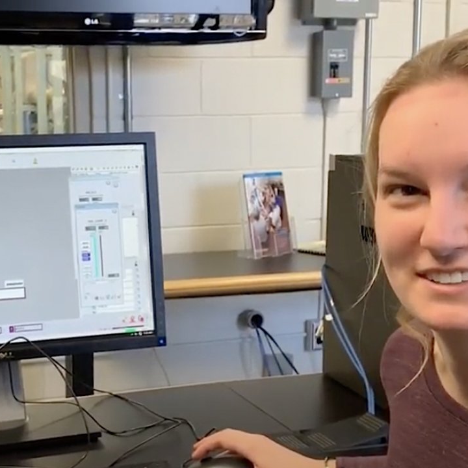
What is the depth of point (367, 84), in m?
2.434
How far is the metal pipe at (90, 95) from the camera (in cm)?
227.0
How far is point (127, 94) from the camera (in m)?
2.264
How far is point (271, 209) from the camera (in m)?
2.316
